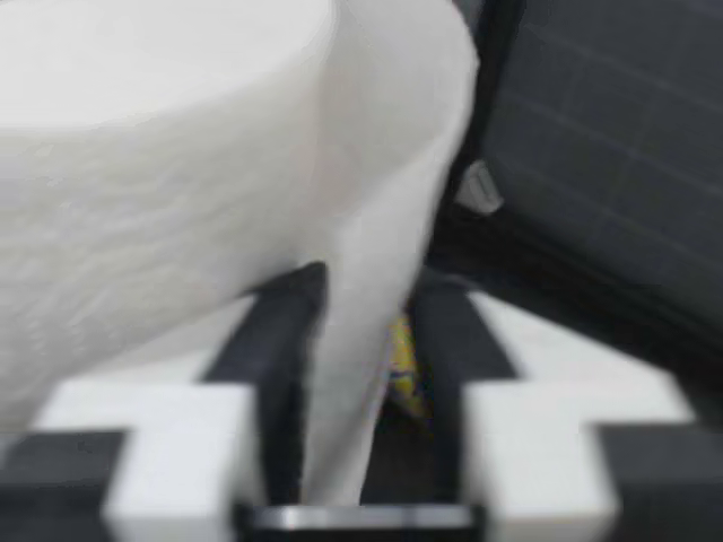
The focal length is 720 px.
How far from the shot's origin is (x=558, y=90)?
474mm

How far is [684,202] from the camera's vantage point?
0.460 metres

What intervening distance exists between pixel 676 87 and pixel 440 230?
0.190 meters

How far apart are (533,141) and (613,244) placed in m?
0.092

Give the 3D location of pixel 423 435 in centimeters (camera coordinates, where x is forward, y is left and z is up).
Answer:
(39.9, -3.6, -8.5)

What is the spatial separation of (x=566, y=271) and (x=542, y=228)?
4.1 cm

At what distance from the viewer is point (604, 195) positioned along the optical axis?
0.493 m

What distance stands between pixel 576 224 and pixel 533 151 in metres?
0.061

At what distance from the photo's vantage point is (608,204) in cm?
49.5

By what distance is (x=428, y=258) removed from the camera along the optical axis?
0.518 m

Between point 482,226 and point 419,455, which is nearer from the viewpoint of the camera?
point 419,455

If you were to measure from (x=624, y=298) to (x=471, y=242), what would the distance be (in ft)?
0.378

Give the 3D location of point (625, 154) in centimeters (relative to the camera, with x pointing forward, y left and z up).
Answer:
(46.7, -17.3, 8.3)

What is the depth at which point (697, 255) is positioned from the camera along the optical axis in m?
0.473

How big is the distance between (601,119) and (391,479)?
0.874 ft

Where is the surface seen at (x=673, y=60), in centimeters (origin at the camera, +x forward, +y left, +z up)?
(41.5, -18.3, 12.8)

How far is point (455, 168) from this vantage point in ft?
1.791

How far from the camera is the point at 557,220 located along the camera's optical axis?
0.530 metres

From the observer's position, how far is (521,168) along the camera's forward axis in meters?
0.525
